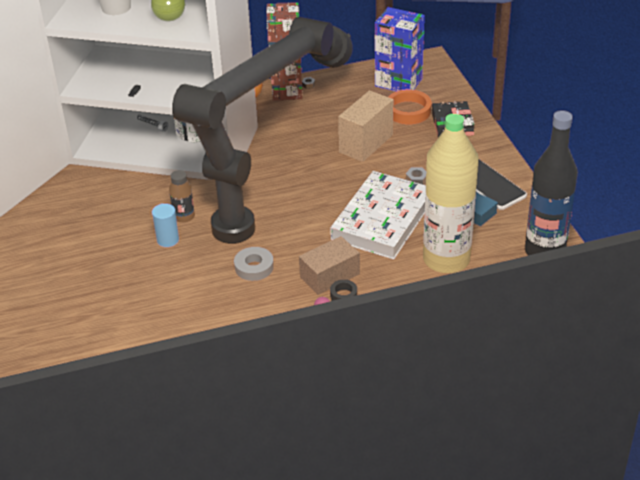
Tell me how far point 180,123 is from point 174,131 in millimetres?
65

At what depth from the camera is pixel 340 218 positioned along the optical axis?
84.91 inches

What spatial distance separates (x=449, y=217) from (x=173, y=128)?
2.341 feet

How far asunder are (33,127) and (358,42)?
6.739 ft

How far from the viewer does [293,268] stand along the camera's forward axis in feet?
6.893

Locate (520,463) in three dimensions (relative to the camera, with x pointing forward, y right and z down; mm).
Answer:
(2076, 365, 407)

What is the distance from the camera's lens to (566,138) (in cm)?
193.7

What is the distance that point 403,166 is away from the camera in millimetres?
2322

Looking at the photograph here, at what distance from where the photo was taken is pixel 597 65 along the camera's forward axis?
3.937 m

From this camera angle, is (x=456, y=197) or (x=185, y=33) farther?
(x=185, y=33)

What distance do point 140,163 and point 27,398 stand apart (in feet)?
2.669

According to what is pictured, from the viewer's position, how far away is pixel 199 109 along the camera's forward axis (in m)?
1.882

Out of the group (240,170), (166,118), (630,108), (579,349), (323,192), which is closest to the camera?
(579,349)

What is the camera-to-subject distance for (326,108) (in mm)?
2486

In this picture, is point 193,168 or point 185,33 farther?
point 193,168

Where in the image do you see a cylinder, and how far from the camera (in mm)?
(165, 225), 2120 mm

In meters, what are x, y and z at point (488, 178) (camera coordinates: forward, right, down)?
(2.271, 0.336, -0.123)

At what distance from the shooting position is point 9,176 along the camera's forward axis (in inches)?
87.26
